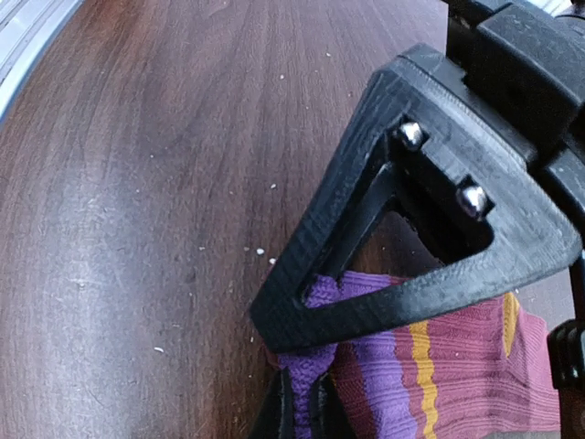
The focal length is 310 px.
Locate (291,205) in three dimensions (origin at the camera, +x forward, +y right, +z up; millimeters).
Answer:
(126, -2, 5)

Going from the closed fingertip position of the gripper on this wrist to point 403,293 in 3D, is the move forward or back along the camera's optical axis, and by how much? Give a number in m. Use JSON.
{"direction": "back", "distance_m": 0.028}

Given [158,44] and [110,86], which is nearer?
[110,86]

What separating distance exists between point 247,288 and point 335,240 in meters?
0.042

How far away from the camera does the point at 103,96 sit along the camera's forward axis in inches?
4.45

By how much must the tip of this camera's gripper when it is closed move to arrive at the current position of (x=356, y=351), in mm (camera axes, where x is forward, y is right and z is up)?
(11, 19, 7)

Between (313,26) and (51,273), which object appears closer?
(51,273)

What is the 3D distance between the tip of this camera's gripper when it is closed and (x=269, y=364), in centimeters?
1.3

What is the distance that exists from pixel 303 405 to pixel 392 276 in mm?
68

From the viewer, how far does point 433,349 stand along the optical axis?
11.8cm

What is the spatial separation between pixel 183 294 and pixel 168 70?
106mm

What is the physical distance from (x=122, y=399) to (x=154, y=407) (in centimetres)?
1.1

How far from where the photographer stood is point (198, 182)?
0.115m

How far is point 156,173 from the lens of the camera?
0.360 ft

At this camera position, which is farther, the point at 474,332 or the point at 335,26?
the point at 335,26

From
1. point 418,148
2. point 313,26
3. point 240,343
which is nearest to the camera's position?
point 418,148

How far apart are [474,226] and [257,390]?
3.25 inches

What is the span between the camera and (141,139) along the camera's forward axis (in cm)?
11.2

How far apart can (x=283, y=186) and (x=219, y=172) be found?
27 mm

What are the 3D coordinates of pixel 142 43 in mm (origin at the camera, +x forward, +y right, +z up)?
(133, -82, 93)

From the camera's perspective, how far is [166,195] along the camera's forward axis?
0.354ft

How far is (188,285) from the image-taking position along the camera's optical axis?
0.098m

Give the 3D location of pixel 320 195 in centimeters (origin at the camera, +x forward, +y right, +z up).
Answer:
(7.8, 0.6, 0.6)

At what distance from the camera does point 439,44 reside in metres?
0.279

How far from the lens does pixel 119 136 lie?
4.30 inches

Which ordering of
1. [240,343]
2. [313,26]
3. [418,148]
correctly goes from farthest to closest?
[313,26] → [240,343] → [418,148]

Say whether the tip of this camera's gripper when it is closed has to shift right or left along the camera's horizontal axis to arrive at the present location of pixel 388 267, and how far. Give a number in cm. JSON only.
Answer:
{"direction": "right", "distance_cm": 3.8}
